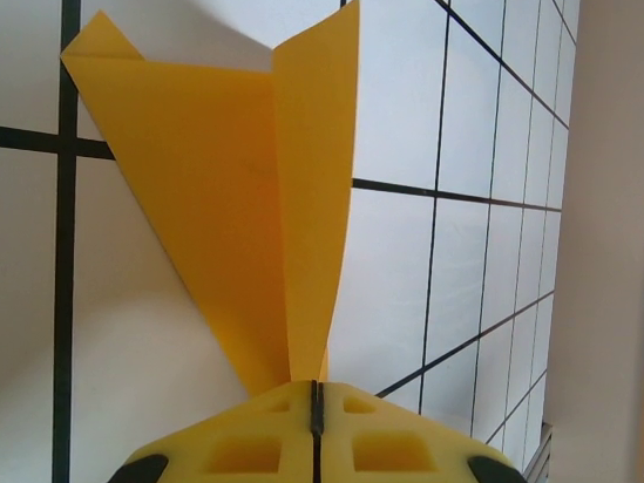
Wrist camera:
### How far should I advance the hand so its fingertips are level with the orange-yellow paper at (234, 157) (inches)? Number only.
2.2

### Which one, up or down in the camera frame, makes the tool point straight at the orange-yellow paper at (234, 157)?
up

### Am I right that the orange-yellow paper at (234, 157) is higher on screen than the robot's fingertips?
yes

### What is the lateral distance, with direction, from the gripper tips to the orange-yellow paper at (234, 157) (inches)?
0.9 to the left

